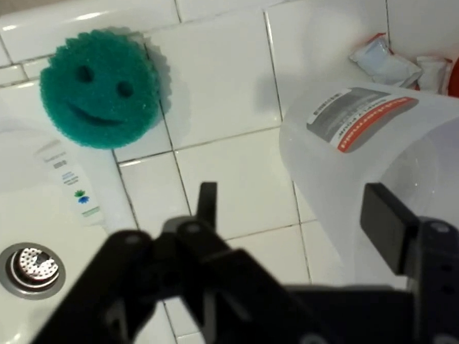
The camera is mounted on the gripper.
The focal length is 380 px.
Q1. How wide should I open the fingers to get around the green scrubber? No need to be exact.
A1. 9 cm.

